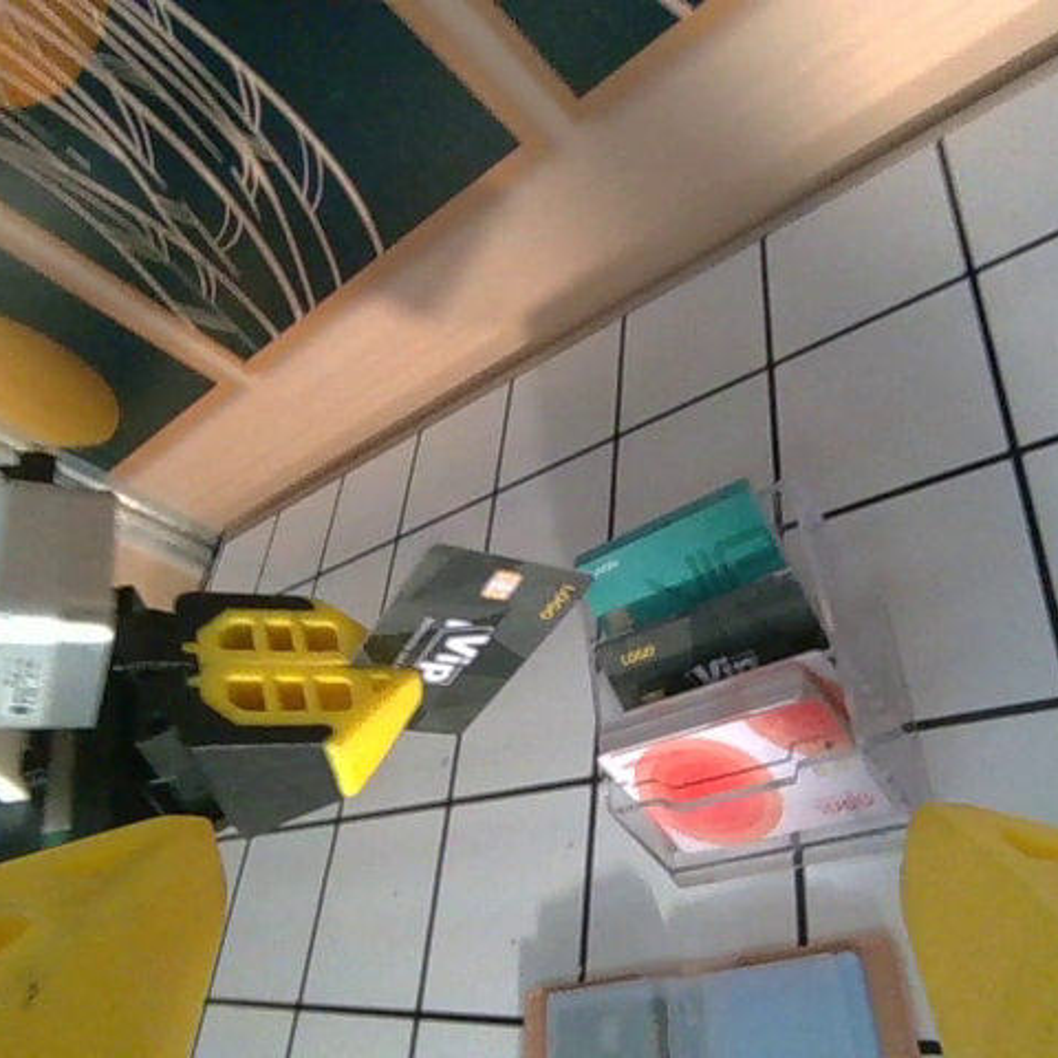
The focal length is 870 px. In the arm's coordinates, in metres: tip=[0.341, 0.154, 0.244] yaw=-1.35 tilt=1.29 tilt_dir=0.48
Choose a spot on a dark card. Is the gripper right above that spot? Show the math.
Dark card: pixel (483, 629)
Where the gripper would land: right of the image
Offset right in the image ~ -0.090 m
Offset up in the image ~ 0.114 m
Image right, in the arm's axes = (cos(yaw), sin(yaw)) = (cos(-1.35), sin(-1.35)) = (0.219, -0.976)
Image up, in the arm's axes = (-sin(yaw), cos(yaw)) = (0.976, 0.219)
Move = offset right * image right + offset up * image up = -0.090 * (0.219, -0.976) + 0.114 * (0.976, 0.219) = (0.092, 0.113) m
Target = tip + move = (0.341, 0.154) + (0.092, 0.113) = (0.433, 0.267) m
Distance to move = sqrt(0.092**2 + 0.113**2) = 0.146 m
Lined up (within 0.02 m)? 0.146 >= 0.02, so no
